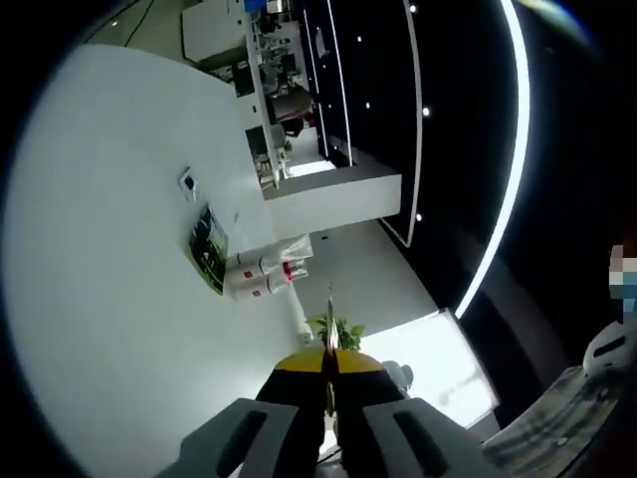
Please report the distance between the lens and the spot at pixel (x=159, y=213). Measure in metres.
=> 0.202 m from the camera.
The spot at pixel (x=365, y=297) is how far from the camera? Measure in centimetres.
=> About 297.8 cm.
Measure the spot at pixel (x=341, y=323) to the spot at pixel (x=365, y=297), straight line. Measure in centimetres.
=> Approximately 183.4 cm.
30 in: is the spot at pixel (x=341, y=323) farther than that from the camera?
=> Yes
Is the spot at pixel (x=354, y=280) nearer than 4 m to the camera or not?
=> Yes
